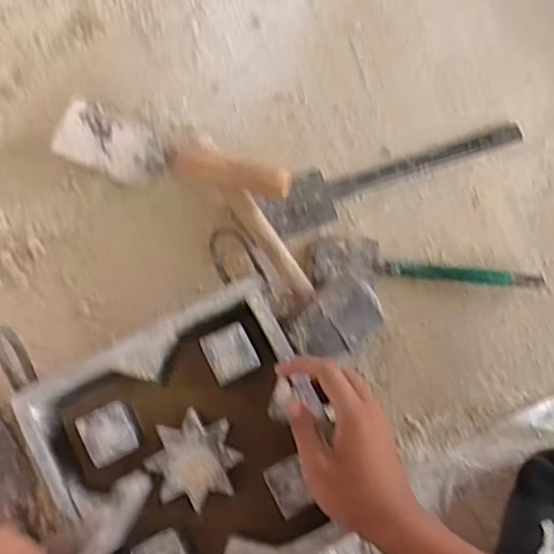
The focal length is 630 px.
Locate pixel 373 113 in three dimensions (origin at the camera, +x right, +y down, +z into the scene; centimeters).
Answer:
(11.3, -19.1, 74.2)

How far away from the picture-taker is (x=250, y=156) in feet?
2.389

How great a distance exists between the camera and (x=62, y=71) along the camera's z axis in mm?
762

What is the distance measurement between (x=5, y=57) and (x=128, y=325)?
36.2 centimetres

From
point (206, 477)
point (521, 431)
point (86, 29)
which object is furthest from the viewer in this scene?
point (86, 29)

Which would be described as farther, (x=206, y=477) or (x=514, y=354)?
(x=514, y=354)

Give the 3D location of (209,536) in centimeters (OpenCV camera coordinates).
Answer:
(-6.0, 23.1, 55.3)

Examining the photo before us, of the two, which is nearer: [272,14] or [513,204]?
[513,204]

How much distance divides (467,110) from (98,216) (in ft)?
1.453

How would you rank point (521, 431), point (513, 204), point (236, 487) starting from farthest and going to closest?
1. point (513, 204)
2. point (521, 431)
3. point (236, 487)

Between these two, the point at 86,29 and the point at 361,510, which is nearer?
the point at 361,510

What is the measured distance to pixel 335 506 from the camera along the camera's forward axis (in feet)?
1.493

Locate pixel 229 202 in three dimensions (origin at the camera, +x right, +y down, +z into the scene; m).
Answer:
(-0.053, -0.082, 0.698)

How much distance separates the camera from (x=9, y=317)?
682 millimetres

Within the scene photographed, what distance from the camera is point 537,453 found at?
613 millimetres

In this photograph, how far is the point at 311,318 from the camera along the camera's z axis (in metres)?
0.597

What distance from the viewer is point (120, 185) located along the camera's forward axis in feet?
2.327

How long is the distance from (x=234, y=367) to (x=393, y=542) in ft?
0.608

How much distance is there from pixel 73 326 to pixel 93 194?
15.1 centimetres

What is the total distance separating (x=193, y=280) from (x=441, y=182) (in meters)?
0.297

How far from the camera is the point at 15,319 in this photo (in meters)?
0.681

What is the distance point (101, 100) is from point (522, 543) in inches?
25.58

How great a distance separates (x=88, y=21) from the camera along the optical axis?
2.548 feet
